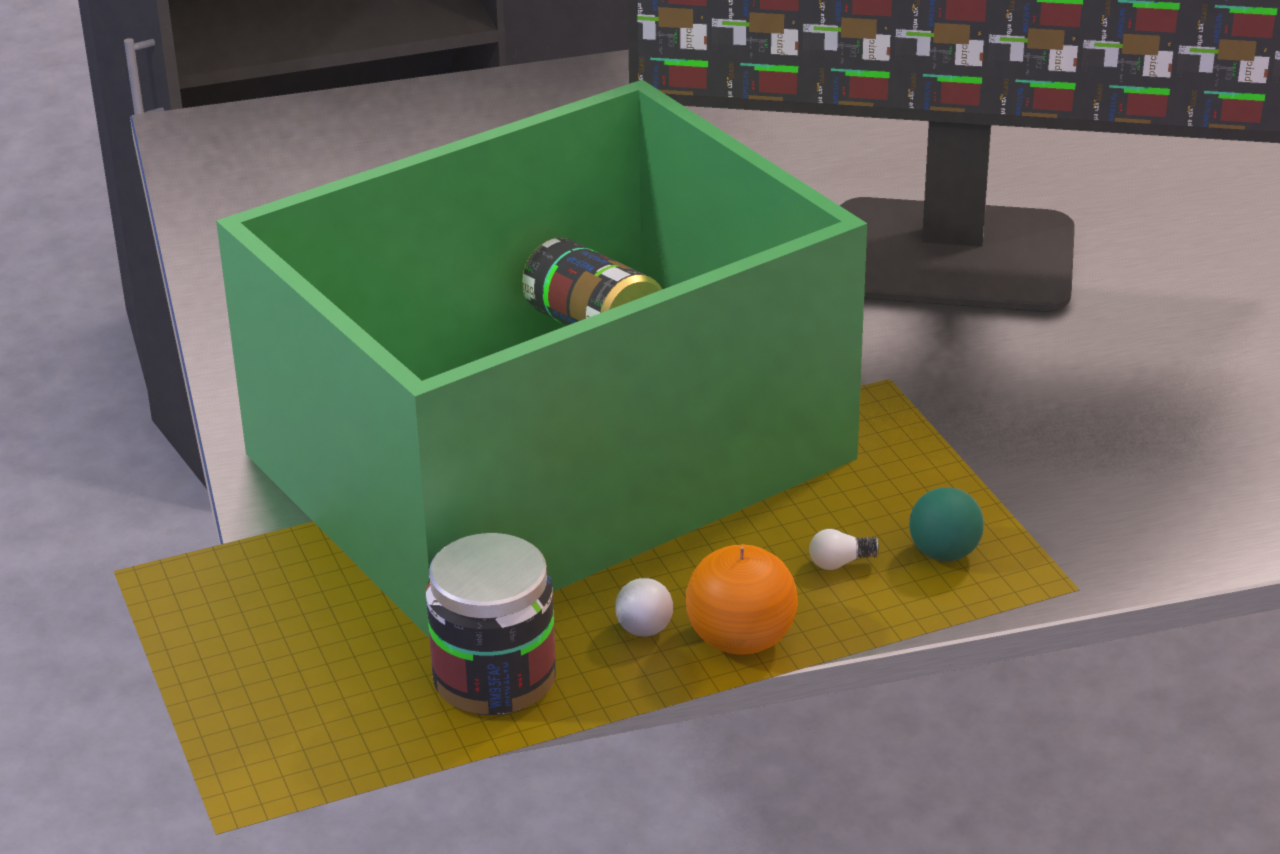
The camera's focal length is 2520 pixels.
Query: What is the true 3D distance from the jar near (491,624) to the bulb near (840,548) in feet? Write numbers in words.
Result: one foot
Query: How far does the can near (579,281) sit from the ball near (644,607) in feet? Write numbers in words.
Result: one foot
Query: The jar near (491,624) is how far from the camera in feet? Write numbers in words.
Result: six feet
